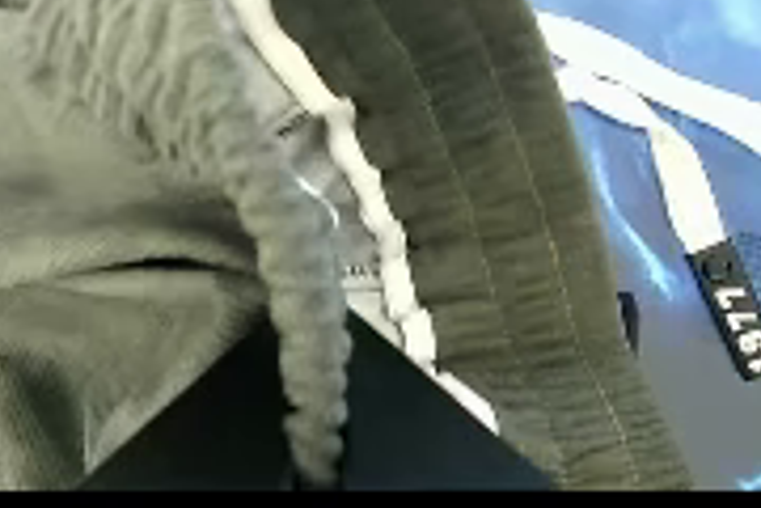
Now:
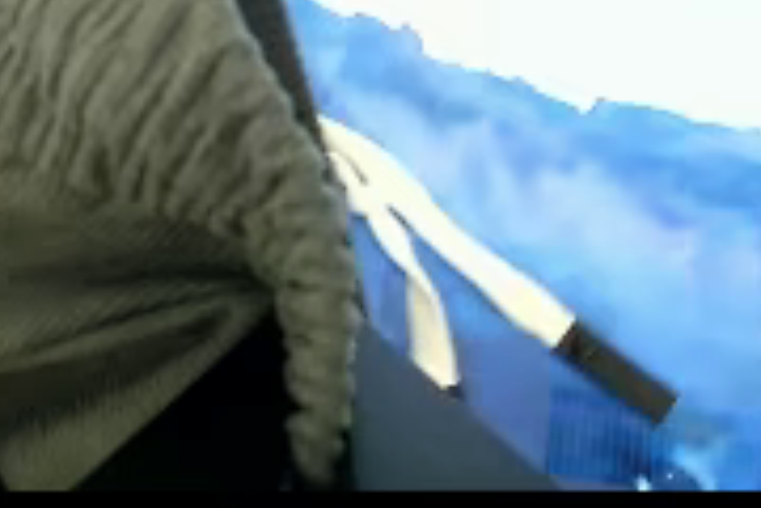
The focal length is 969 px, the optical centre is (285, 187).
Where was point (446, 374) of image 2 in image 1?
[693, 198]
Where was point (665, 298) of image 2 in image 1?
out of view
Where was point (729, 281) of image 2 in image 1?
out of view
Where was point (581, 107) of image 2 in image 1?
out of view
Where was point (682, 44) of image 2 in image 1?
out of view
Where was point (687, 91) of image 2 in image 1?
out of view
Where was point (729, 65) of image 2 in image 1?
out of view
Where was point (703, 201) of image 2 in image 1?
out of view
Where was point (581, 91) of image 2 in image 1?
out of view
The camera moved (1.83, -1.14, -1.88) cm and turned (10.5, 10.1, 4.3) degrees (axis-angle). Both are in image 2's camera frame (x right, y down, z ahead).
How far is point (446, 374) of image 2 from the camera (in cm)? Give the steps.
Same point in image 1: (693, 198)
Lens distortion: small
With the camera's turn undone = (693, 198) rotated by (-10.5, -10.1, -4.3) degrees = (515, 349)
Shift in x = 515 - 446 = 69 px
Pixels from centre = 515 - 285 = 230 px
Depth = (focal length × move right - pixels from centre × move ahead) / shift = (969 × 1.83 - 230 × (-1.88)) / 69 = (1773.27 - (-432.4)) / 69 = 2205.67 / 69 = 32.0 cm
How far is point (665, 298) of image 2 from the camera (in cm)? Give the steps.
Same point in image 1: out of view, so can't triangulate
Depth by eye ≈ 32.8 cm
